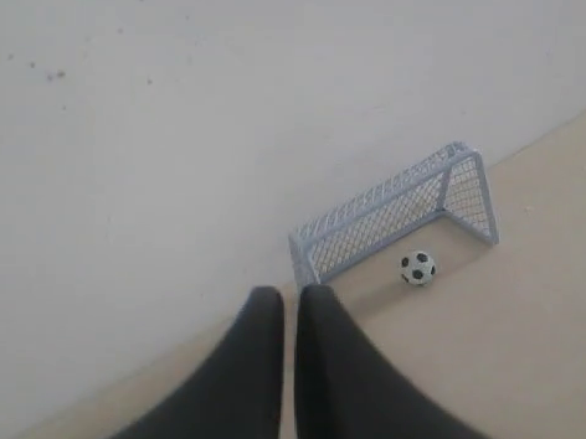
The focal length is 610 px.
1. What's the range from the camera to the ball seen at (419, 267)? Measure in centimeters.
It's roughly 65.3 centimeters from the lens.
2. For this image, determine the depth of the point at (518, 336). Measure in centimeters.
It's 54.1 centimeters away.
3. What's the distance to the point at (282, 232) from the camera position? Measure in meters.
That's 0.672 meters.
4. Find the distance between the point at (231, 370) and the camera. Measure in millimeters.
The point at (231, 370) sits about 83 millimeters away.
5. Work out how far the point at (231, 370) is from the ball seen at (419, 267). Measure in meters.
Close to 0.588 meters.
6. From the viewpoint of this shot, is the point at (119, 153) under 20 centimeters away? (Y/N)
N.
